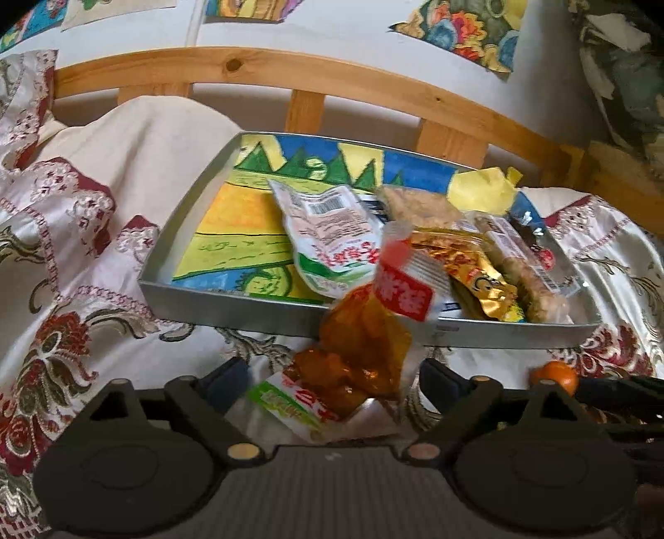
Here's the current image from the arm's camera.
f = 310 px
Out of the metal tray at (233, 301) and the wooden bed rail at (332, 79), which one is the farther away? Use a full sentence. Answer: Given the metal tray at (233, 301) and the wooden bed rail at (332, 79), the farther one from the lens is the wooden bed rail.
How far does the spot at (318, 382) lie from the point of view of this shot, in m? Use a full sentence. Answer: The camera sees the spot at (318, 382) at a depth of 0.152 m.
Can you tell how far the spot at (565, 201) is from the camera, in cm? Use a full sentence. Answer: The distance from the camera to the spot at (565, 201) is 33.1 cm.
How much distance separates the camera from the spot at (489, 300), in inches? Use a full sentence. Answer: In camera coordinates, the spot at (489, 300) has a depth of 7.6 in.
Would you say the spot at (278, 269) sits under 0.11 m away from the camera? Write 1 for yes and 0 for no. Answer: 0
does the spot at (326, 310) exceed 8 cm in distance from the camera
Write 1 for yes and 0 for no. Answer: 1
